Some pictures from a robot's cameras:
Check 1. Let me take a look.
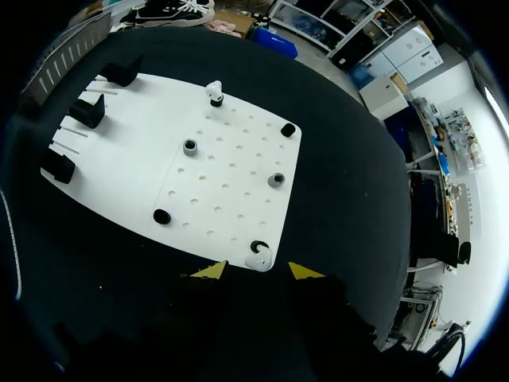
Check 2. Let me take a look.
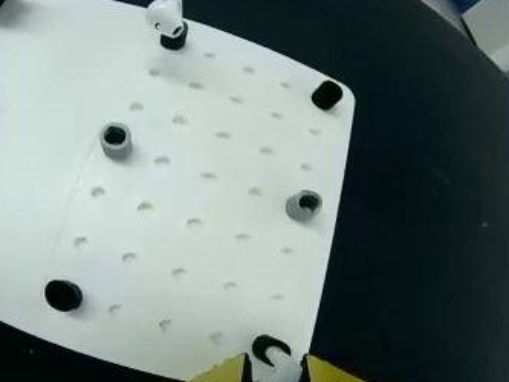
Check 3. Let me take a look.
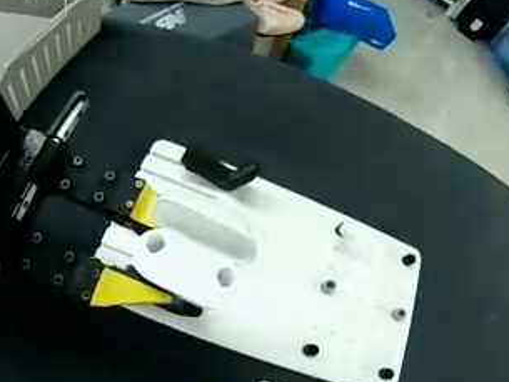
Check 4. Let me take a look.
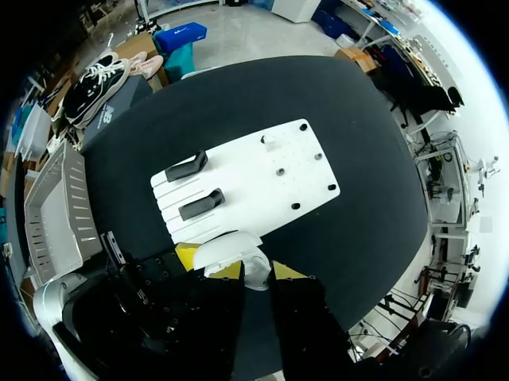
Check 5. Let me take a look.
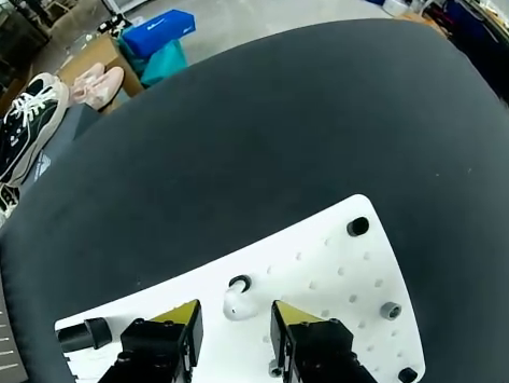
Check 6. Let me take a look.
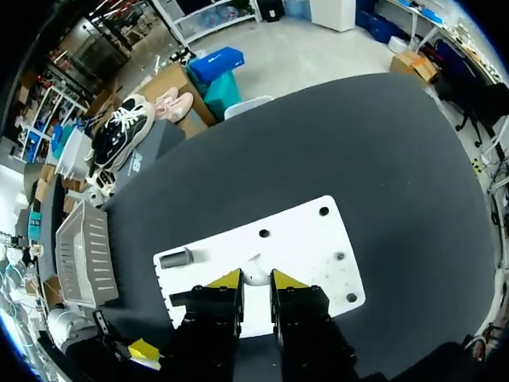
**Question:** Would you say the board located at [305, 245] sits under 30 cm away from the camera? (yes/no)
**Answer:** Yes

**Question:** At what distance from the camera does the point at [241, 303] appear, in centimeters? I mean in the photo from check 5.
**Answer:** Approx. 9.9 cm

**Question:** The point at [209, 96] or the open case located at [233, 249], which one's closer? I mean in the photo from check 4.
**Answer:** The open case located at [233, 249]

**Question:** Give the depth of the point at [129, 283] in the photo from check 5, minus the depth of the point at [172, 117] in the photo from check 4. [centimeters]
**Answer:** -10.8 cm

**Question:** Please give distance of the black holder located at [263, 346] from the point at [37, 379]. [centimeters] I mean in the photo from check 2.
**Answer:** Approx. 9.6 cm

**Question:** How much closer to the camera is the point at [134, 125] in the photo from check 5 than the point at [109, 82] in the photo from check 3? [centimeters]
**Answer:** 18.4 cm

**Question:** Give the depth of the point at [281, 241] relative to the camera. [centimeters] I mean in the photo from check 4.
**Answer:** Approx. 27.1 cm

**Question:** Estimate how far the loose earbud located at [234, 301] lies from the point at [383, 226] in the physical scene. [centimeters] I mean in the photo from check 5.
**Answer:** Approx. 11.4 cm

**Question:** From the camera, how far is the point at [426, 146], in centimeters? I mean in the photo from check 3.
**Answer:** Approx. 44.0 cm

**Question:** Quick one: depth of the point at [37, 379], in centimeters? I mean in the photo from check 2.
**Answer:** Approx. 9.1 cm

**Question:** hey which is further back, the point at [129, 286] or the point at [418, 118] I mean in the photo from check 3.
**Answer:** The point at [418, 118]

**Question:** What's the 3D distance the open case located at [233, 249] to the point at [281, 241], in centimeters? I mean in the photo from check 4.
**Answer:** Approx. 17.3 cm

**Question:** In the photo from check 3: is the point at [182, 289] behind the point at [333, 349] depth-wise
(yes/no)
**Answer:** No

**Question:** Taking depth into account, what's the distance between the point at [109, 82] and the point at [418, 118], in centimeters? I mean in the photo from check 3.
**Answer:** Approx. 162.2 cm

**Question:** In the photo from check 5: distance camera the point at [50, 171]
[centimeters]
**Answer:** Approx. 19.2 cm

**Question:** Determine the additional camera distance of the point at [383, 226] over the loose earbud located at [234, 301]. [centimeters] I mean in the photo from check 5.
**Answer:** Approx. 4.2 cm

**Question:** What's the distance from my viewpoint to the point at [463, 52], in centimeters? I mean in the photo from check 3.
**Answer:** Approx. 220.2 cm

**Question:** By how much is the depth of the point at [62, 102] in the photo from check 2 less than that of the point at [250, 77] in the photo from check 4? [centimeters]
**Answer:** 16.4 cm

